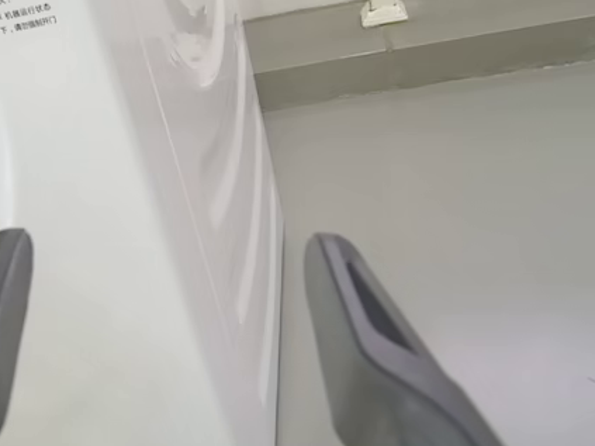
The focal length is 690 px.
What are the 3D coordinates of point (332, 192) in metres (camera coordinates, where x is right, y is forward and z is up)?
(0.043, 0.918, 0.041)

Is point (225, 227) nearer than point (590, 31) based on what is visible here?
Yes

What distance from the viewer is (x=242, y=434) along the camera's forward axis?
46.9 cm

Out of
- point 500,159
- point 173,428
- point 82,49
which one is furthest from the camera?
point 500,159

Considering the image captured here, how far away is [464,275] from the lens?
2.506ft

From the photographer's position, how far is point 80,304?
380 mm

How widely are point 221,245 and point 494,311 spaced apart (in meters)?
0.345

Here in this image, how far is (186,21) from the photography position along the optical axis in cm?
43.4

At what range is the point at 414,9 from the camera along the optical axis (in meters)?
1.093

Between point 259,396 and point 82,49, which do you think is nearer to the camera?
point 82,49

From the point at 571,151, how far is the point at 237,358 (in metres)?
0.593

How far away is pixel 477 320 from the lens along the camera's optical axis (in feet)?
2.339

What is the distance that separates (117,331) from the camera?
391mm

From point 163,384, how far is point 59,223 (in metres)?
0.126

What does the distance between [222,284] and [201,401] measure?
75 millimetres

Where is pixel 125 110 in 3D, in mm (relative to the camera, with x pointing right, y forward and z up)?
(-78, 308, 51)

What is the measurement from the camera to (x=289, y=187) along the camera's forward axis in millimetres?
929

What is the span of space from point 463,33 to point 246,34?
12.51 inches

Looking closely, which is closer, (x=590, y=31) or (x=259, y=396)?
(x=259, y=396)

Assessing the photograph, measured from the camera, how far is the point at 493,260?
77.5cm

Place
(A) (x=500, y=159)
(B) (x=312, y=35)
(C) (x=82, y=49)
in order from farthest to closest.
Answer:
(B) (x=312, y=35) > (A) (x=500, y=159) > (C) (x=82, y=49)

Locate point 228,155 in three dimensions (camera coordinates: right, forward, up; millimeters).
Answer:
(-51, 520, 50)

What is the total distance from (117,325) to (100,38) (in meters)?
0.173
